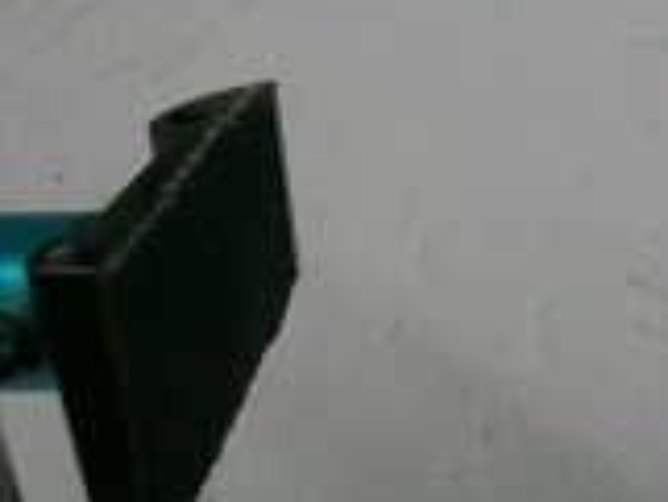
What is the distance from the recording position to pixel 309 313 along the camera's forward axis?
17.9 cm

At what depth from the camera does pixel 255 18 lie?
23.5 centimetres

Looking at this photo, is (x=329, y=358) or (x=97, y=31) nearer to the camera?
(x=329, y=358)

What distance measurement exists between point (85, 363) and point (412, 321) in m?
0.102

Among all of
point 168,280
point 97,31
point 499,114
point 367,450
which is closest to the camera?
point 168,280

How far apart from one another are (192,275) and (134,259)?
0.011 metres

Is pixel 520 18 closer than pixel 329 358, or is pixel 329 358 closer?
pixel 329 358

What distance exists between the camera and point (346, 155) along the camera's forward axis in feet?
0.664

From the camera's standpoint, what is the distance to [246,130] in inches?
4.06

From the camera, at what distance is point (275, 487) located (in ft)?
0.523

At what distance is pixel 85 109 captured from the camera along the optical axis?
0.732 ft

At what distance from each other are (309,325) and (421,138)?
0.052 meters

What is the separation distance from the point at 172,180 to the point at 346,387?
87 millimetres

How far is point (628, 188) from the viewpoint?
7.25 inches

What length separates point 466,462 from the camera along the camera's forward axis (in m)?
0.156

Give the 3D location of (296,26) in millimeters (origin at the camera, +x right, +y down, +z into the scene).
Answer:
(-9, -57, 232)

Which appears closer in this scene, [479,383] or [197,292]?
[197,292]

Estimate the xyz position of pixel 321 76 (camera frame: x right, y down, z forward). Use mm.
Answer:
(-2, -42, 219)

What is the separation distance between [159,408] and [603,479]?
0.091m

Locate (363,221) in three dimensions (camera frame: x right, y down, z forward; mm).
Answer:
(7, -6, 191)

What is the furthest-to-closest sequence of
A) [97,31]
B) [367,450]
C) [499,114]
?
[97,31] → [499,114] → [367,450]

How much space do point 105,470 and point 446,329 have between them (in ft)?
0.323

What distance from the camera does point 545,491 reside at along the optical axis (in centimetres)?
15.0
